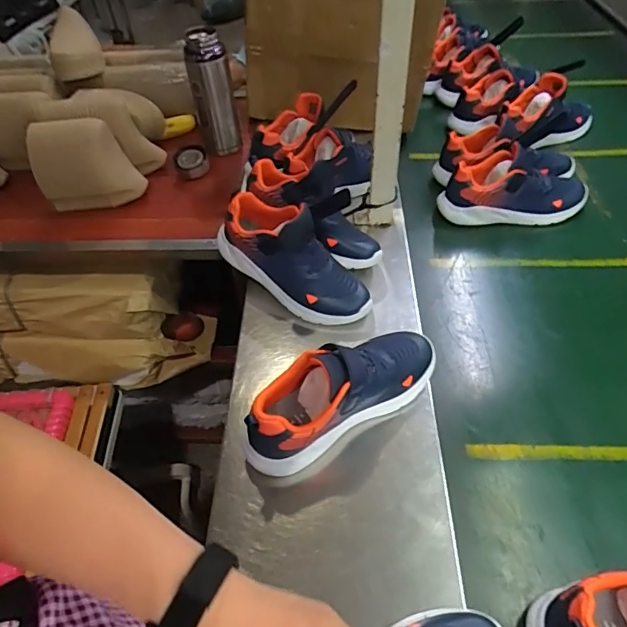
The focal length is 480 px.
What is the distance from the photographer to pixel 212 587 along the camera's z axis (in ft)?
0.981

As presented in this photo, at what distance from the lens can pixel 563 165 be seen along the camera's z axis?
96.0 cm

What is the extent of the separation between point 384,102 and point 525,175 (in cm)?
31.8

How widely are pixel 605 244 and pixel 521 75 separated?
58.6 centimetres

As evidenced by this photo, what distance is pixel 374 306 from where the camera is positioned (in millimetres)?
720

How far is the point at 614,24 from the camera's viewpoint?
1.506 m

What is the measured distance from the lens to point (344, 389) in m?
0.512

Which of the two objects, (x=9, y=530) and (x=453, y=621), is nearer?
(x=9, y=530)

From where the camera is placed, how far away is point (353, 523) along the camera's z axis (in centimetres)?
52.5

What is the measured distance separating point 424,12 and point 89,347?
0.885 metres

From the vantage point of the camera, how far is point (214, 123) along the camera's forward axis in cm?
96.5

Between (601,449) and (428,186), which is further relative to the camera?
(428,186)

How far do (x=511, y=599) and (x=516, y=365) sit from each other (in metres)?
0.319

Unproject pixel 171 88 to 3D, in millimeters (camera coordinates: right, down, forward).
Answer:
(-309, -488, 1044)

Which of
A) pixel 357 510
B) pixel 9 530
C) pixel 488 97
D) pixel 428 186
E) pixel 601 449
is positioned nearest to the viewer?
pixel 9 530

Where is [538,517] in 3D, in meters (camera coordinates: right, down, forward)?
(0.260, 0.236, 0.557)

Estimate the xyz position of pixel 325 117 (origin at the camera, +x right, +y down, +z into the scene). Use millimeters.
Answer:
(23, -374, 916)

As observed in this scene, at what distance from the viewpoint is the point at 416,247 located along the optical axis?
0.864 metres

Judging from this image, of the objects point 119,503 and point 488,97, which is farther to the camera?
point 488,97

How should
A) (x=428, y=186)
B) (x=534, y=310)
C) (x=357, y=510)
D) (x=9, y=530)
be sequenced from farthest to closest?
(x=428, y=186) > (x=534, y=310) > (x=357, y=510) > (x=9, y=530)

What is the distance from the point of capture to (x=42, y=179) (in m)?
0.853

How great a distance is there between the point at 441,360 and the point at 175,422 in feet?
2.847

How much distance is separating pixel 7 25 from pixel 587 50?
2.108m
